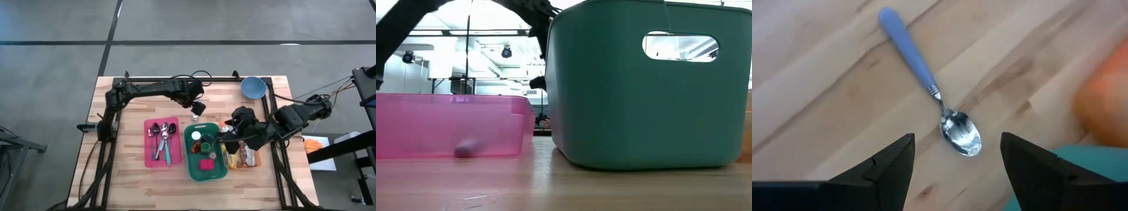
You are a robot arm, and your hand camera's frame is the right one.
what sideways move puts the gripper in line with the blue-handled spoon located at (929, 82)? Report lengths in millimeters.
Left 23 mm.
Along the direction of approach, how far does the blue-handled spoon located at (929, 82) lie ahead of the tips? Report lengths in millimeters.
89 mm.
